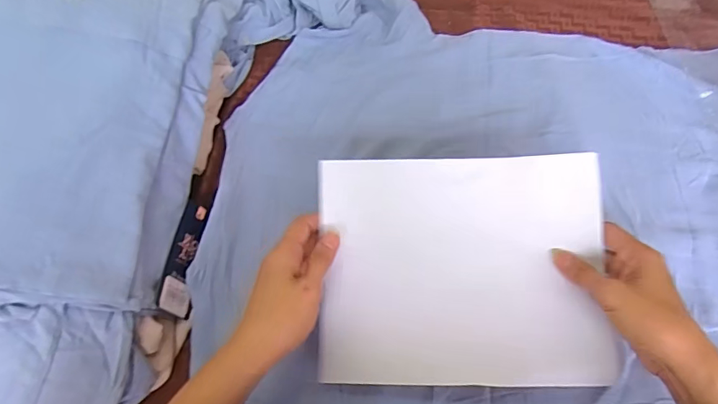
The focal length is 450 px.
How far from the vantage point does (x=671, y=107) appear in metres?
0.535

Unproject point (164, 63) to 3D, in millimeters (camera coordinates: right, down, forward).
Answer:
(-185, -132, 433)

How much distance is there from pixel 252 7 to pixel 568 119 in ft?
1.349

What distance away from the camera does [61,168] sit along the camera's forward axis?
380 millimetres

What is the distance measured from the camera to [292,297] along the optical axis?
0.356m

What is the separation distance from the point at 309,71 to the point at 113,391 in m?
0.416

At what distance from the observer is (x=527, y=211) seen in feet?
1.360

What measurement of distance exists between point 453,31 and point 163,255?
0.453 metres

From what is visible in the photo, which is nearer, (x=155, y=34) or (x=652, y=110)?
(x=155, y=34)

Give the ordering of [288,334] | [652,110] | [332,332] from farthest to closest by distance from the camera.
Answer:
[652,110] → [332,332] → [288,334]

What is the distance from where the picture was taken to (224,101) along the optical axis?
0.579 meters

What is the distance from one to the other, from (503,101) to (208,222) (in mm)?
377

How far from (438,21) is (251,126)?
0.954 feet

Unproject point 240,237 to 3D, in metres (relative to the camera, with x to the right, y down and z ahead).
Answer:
(-0.129, 0.038, 0.494)

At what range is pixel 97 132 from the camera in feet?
1.302

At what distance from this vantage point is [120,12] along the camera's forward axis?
1.392 ft

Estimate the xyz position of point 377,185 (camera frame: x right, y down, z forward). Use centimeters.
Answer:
(1.8, -1.5, 42.3)

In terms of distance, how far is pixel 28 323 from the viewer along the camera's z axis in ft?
1.171

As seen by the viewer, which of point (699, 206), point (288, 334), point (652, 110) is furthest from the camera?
point (652, 110)

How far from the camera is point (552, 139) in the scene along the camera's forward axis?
528 millimetres

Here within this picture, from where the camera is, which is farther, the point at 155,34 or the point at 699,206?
the point at 699,206

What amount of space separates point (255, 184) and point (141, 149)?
13.6 cm

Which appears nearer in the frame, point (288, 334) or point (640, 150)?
point (288, 334)
